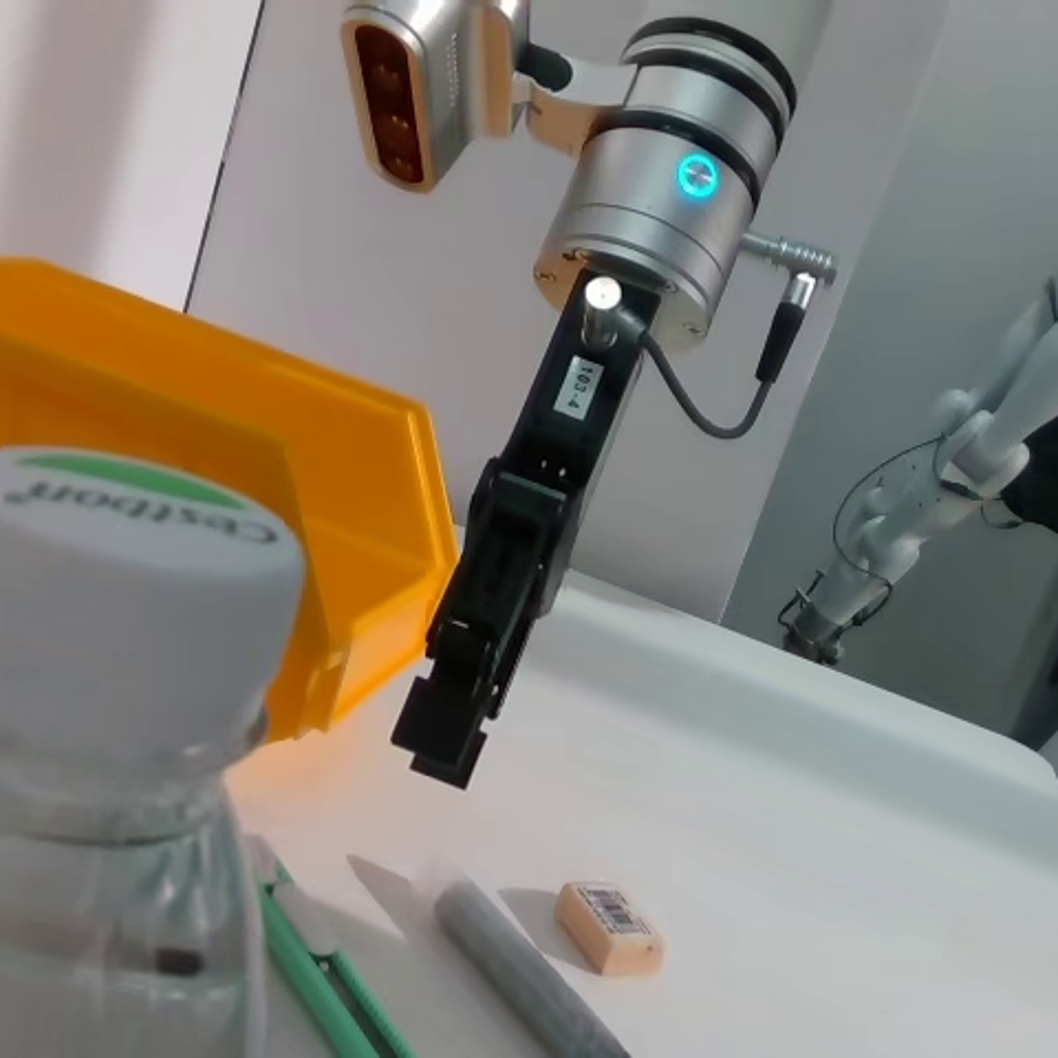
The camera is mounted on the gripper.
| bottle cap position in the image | 111,574 |
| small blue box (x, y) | Not visible. |
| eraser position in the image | 609,929 |
